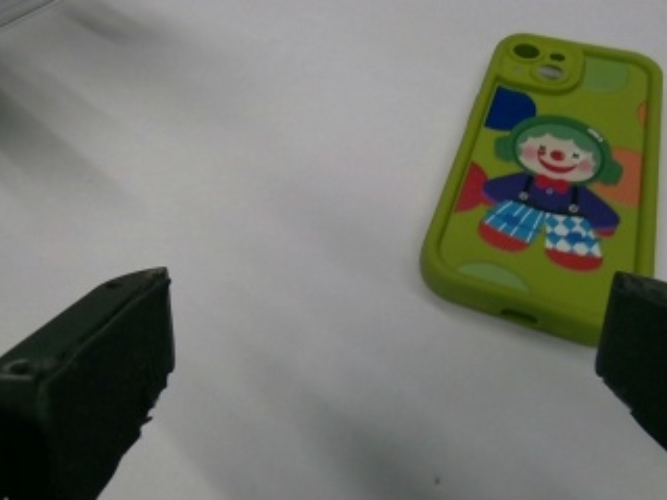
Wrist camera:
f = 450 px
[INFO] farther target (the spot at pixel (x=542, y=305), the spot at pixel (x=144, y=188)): The spot at pixel (x=144, y=188)
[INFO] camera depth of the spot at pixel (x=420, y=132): 202 millimetres
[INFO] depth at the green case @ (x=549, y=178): 176 millimetres
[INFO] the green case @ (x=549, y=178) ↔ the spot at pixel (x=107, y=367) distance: 167 millimetres
